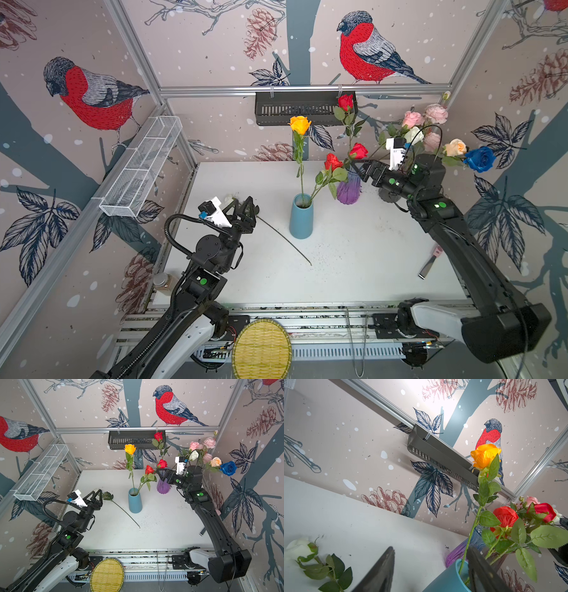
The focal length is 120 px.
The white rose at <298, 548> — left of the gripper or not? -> Yes
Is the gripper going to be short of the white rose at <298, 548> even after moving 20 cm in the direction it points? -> No
